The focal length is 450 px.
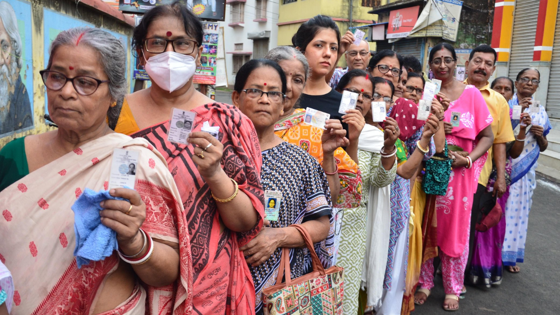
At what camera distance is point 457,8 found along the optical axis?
17.4 meters

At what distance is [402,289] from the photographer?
153 inches

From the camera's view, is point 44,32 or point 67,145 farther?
point 44,32

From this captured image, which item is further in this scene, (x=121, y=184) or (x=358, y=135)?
(x=358, y=135)

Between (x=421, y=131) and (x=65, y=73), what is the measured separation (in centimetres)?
319

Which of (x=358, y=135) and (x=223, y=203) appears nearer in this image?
(x=223, y=203)

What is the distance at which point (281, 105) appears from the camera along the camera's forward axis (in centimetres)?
242

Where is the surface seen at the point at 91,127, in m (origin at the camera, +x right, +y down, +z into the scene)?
(-0.67, -0.11, 1.58)

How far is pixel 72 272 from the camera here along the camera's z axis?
143 centimetres

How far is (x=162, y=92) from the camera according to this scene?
203 cm

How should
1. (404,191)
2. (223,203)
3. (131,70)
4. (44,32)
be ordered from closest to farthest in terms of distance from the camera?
(223,203) → (404,191) → (44,32) → (131,70)

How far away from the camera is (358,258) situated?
3350mm

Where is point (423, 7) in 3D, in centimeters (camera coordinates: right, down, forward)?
(579, -606, 1809)

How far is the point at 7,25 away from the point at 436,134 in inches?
154

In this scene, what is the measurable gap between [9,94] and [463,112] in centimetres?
429

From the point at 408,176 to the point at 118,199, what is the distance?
2727 millimetres

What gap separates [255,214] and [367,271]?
2.09m

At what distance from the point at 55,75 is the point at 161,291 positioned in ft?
2.77

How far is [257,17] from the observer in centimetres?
3341

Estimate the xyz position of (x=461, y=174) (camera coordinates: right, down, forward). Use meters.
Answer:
(1.76, 0.17, 4.33)

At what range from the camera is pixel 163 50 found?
203 centimetres

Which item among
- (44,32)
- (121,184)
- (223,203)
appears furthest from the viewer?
(44,32)

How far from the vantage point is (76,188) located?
1464mm
